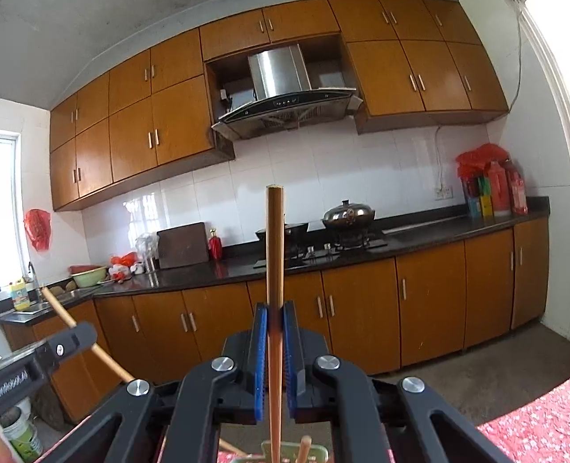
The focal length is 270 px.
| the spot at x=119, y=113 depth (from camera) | 62.6 in |
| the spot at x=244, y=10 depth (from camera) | 59.2 in |
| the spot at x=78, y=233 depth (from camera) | 79.7 in |
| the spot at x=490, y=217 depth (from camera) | 55.2 in |
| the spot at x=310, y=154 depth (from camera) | 72.7 in |
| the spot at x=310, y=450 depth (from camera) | 9.5 in |
